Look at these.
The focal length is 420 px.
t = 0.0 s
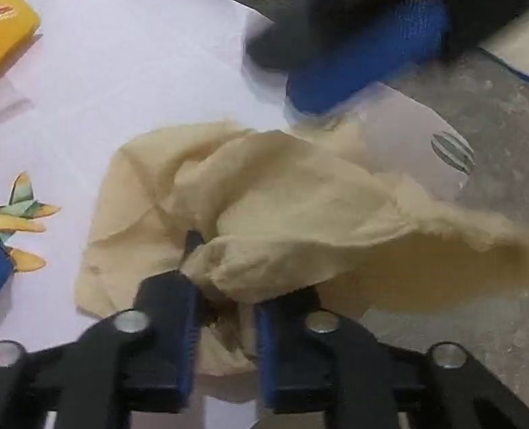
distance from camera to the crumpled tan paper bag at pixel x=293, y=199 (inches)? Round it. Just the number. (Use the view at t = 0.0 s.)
4

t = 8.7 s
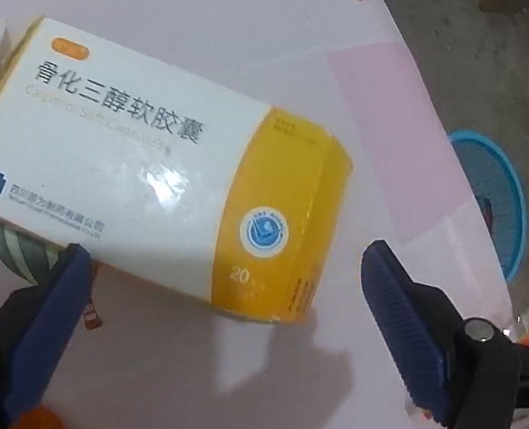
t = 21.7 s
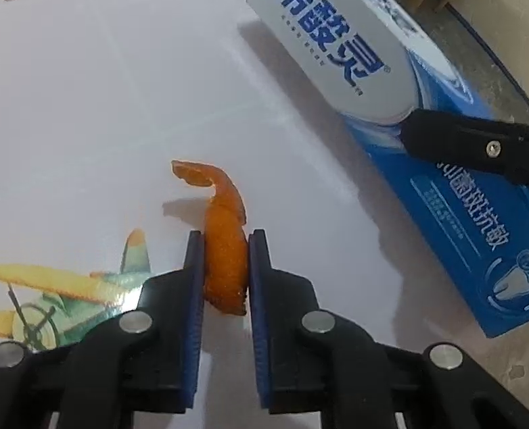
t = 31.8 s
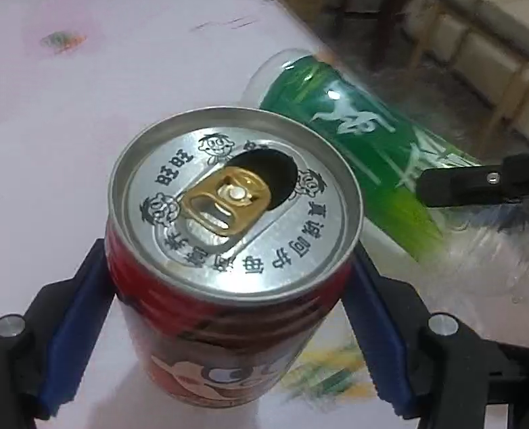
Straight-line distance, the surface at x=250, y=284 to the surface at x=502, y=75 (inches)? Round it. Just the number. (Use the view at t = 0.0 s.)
58

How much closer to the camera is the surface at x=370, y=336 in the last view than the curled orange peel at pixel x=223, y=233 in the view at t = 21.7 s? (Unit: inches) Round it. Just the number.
1

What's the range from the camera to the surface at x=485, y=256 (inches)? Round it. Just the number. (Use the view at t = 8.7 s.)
8

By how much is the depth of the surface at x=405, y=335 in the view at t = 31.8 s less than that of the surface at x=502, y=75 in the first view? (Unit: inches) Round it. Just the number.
45

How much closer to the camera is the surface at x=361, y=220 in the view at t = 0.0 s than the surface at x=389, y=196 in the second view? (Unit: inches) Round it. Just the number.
4

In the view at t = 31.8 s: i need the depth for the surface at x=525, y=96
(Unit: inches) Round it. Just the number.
51

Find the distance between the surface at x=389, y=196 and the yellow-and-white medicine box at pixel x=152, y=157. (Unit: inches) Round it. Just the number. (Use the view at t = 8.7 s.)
5

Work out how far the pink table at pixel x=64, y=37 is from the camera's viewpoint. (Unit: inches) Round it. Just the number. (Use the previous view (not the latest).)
7

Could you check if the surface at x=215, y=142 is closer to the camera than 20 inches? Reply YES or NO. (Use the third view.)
YES.

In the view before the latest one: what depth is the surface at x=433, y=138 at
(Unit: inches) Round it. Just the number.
6

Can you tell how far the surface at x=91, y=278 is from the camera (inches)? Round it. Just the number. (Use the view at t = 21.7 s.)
5

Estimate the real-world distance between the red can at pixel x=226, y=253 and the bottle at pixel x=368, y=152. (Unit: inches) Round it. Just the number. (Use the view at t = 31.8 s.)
6

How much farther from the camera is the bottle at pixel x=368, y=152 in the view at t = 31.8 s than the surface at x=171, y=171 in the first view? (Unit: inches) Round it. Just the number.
4

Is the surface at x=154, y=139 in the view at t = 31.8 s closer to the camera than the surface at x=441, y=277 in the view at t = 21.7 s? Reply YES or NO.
YES.

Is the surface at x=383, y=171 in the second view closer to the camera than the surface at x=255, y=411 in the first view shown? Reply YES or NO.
NO.

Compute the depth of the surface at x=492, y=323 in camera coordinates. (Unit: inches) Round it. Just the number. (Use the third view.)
6

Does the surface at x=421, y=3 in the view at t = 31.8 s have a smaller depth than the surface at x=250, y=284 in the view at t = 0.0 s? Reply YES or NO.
NO.

